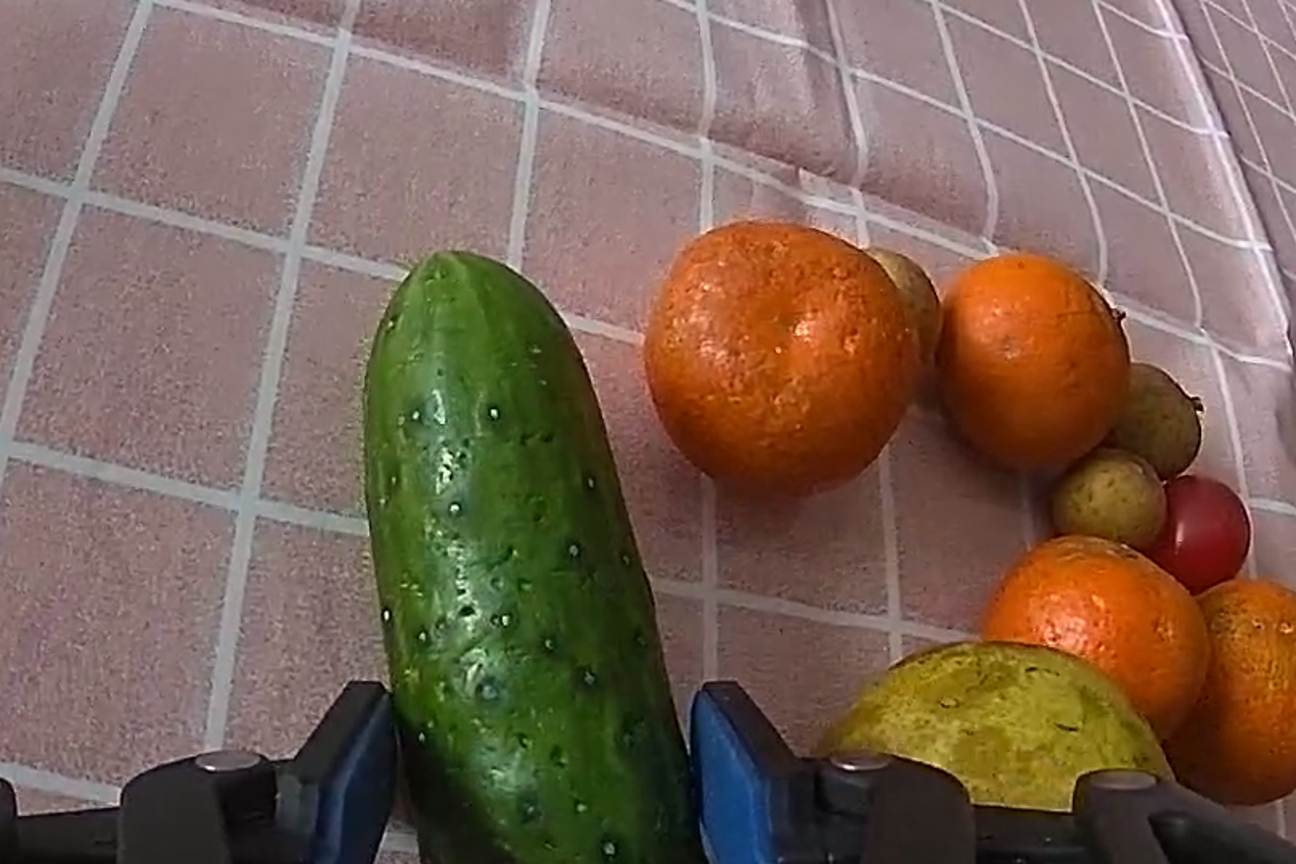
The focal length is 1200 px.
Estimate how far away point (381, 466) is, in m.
0.156
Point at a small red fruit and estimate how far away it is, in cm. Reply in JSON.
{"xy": [1205, 540], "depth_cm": 22.8}
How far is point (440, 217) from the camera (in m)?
0.212
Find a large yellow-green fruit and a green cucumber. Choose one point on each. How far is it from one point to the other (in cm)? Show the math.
Large yellow-green fruit: pixel (1017, 720), depth ≈ 15.4 cm
Green cucumber: pixel (517, 612), depth ≈ 13.9 cm
Gap in the image plane ≈ 7.1 cm
Depth gap = 15.4 - 13.9 = 1.5 cm
Distance = √(gap in the image plane² + depth gap²) = √(7.1² + 1.5²) = 7.3 cm
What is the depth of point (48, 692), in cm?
15.3
